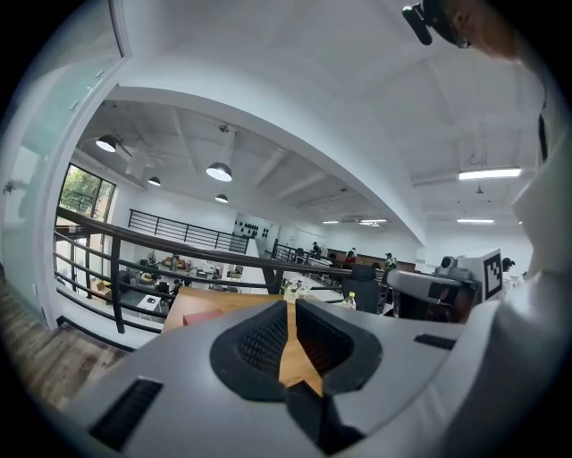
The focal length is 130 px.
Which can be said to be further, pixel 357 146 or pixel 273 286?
pixel 357 146

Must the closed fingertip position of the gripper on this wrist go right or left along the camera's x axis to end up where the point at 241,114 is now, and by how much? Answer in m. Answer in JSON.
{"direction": "left", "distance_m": 0.393}

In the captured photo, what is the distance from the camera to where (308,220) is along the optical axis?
7.461m

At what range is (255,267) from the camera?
106.8 centimetres

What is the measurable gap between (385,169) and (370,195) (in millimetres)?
854

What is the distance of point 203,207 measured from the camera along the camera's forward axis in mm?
5708

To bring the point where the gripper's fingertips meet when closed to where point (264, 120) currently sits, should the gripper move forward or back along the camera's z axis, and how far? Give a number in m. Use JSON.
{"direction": "forward", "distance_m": 0.852}

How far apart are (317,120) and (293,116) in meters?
0.358

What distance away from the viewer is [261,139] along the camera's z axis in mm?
3033

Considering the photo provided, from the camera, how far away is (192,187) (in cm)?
513.7

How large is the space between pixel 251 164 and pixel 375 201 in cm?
393.5

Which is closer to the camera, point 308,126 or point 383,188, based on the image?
point 308,126

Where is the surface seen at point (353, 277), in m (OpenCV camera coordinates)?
(0.667, 0.475, 1.238)

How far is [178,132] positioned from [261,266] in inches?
163.46

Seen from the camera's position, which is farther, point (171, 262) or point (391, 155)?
point (171, 262)

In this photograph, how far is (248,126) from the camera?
1.044m

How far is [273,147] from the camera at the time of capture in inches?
127.65

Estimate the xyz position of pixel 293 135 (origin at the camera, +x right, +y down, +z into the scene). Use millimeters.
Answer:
(60, -876, 1092)

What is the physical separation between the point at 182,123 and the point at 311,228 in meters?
6.957

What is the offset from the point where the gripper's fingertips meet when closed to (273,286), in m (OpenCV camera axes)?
(-0.122, 0.436, 1.012)

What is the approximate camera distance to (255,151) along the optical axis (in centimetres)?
354.8

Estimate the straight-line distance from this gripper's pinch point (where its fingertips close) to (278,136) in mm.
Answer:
1398

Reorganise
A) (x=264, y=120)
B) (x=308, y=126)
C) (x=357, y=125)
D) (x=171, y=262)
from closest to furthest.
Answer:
(x=264, y=120) < (x=308, y=126) < (x=357, y=125) < (x=171, y=262)

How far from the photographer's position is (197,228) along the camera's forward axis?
557.9 cm

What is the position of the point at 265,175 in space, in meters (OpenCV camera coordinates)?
(-0.771, -1.997, 4.680)

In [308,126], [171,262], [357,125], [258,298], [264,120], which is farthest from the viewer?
[171,262]

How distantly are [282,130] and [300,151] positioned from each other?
1.031ft
